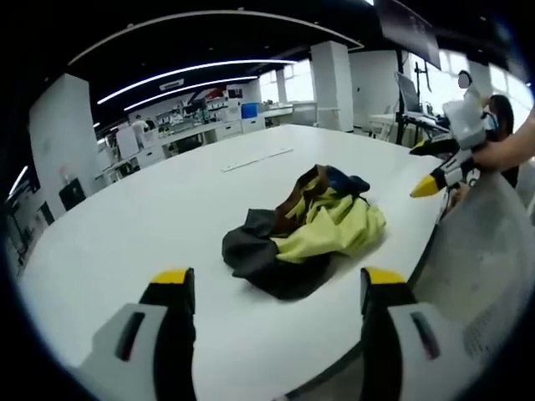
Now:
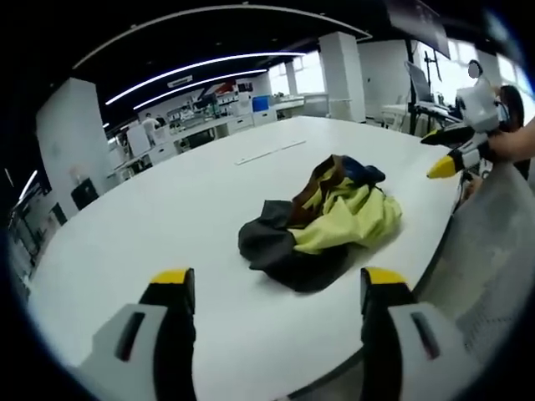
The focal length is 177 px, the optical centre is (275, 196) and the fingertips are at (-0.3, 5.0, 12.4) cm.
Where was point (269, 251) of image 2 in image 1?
[252, 259]
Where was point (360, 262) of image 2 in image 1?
[343, 271]
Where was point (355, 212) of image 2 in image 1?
[338, 222]
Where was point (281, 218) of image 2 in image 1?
[264, 227]
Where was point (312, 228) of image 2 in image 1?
[294, 237]
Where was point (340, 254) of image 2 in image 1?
[322, 263]
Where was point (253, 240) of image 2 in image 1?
[237, 248]
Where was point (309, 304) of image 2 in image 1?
[292, 311]
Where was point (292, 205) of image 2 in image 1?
[276, 214]
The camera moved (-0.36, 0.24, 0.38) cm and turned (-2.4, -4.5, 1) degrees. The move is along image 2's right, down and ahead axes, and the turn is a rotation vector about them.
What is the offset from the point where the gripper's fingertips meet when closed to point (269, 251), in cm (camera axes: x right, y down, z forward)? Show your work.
In image 1: (252, 259)
Lens distortion: small
With the camera's turn undone = (252, 259) rotated by (2.4, 4.5, -1) degrees = (267, 251)
Parallax in x = 267 - 269 = -2 px, too small to triangulate
Estimated depth ≈ 22.7 cm
Right of the camera ≈ -0.8 cm
Down from the camera ≈ 7.3 cm
Offset = (right, down, depth) - fingertips = (-0.8, 7.3, 22.7) - (-0.3, 5.0, 12.4) = (-0.5, 2.3, 10.3) cm
Between the fingers? no
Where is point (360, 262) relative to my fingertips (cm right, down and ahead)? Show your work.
In image 1: (343, 271)
Lens distortion: too large to triangulate
Estimated depth ≈ 20.5 cm
Right of the camera ≈ 11.4 cm
Down from the camera ≈ 8.9 cm
Offset = (right, down, depth) - fingertips = (11.4, 8.9, 20.5) - (-0.3, 5.0, 12.4) = (11.7, 3.9, 8.1) cm
Between the fingers? no
